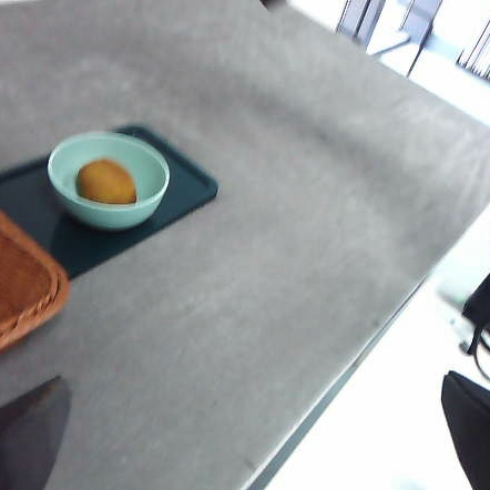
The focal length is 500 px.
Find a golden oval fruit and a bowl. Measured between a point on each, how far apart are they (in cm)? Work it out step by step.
Golden oval fruit: pixel (106, 181), depth ≈ 53.1 cm
Bowl: pixel (118, 216), depth ≈ 51.9 cm
Offset in the image plane ≈ 4.1 cm
Depth offset = 53.1 - 51.9 = 1.2 cm
Total distance = √(offset in the image plane² + depth offset²) = √(4.1² + 1.2²) = 4.3 cm
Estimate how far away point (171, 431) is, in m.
0.414
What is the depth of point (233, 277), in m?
0.546
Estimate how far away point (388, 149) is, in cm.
81.9
